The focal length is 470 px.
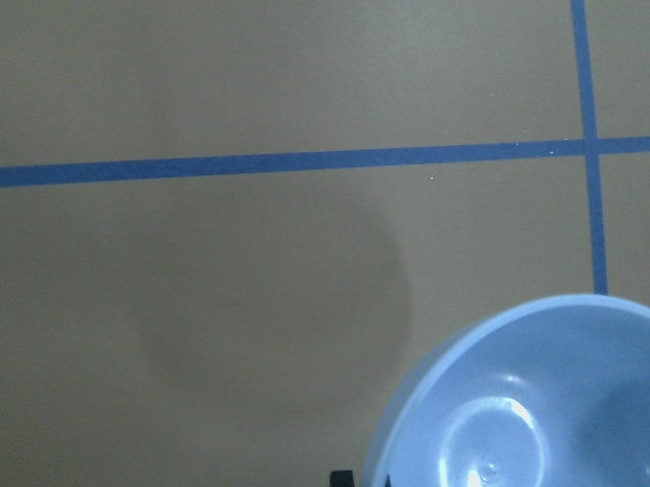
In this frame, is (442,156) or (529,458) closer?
(529,458)

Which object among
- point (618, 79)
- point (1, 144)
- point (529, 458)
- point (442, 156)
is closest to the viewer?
point (529, 458)

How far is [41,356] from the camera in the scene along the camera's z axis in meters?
0.239

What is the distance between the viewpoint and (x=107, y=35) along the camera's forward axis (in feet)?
0.801

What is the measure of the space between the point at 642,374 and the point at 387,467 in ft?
0.340

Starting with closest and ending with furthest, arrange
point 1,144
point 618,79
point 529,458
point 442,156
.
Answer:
point 529,458
point 1,144
point 442,156
point 618,79

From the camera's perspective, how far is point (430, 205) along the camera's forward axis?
0.911 feet

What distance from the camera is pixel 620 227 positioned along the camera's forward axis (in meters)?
0.303

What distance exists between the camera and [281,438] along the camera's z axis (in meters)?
0.262

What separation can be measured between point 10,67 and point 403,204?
218 mm

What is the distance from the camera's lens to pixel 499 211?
28.6 cm

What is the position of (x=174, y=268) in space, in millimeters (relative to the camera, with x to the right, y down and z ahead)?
(-80, 12, 251)

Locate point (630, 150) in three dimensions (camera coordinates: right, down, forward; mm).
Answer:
(197, -62, 304)

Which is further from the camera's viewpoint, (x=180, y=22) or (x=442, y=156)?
(x=442, y=156)

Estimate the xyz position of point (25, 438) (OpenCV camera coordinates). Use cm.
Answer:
(-15.2, 9.8, 23.8)

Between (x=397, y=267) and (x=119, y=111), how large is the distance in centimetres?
17.3

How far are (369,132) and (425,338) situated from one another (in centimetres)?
12.4

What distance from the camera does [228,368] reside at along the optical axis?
256 mm

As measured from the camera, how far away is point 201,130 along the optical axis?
0.830ft

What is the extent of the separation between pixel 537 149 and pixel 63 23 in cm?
27.5

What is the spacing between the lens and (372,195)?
0.888ft

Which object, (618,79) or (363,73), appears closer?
(363,73)

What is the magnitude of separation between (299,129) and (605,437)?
204 millimetres
